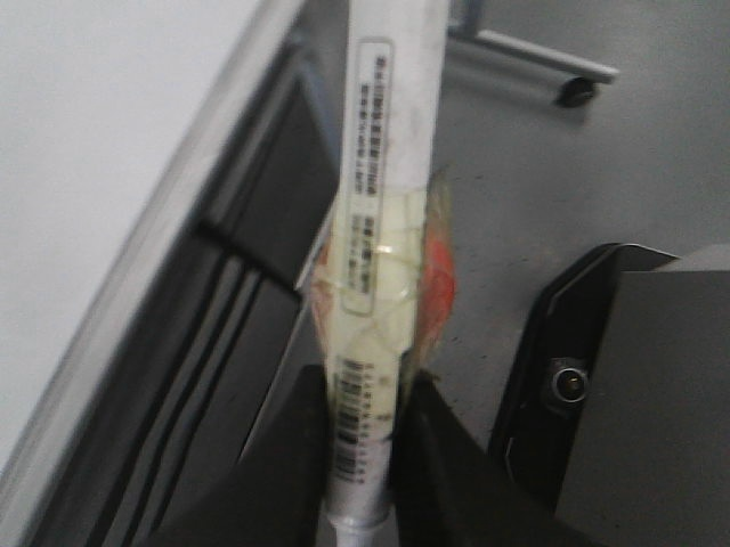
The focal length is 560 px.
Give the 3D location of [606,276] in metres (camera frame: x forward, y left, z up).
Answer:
(0.905, -0.384, -0.041)

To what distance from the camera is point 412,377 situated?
0.10m

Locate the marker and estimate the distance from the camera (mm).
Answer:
(376, 228), 89 mm

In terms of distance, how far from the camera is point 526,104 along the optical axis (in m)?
1.11

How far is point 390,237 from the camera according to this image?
89 mm

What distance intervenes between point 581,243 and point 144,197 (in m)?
0.93

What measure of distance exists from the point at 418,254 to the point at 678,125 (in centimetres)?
116.1

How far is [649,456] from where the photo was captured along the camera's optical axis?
631 mm

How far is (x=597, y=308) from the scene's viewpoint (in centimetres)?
88.2

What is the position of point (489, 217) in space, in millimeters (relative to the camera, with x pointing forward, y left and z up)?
(1066, -235, 64)

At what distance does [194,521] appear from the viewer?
0.07 m

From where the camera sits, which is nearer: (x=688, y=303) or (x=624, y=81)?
(x=688, y=303)

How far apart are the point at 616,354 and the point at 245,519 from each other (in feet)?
2.63

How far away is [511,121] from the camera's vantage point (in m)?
1.11

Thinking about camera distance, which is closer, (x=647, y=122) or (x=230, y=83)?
(x=230, y=83)

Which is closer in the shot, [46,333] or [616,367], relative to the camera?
[46,333]

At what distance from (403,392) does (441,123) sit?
1.07 metres

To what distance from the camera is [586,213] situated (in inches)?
41.25
